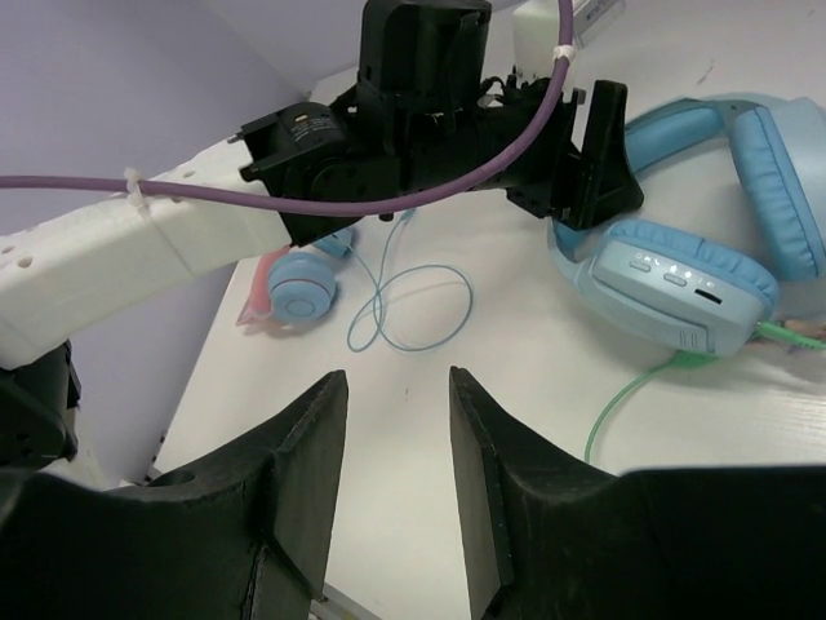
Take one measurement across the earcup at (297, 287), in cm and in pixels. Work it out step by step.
Physical size ~ 7.5 cm
Endpoints: (269, 287), (336, 287)
Apparent size = 336 - 269 = 67 px
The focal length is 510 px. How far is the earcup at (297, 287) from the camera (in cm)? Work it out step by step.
Depth = focal length * physical size / apparent size = 510 * 7.5 / 67 = 57.1 cm
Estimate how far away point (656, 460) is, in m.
0.339
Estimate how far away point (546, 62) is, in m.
0.315
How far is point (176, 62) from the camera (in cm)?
79.1
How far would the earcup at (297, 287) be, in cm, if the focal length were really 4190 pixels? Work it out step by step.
Depth = focal length * physical size / apparent size = 4190 * 7.5 / 67 = 469.0 cm
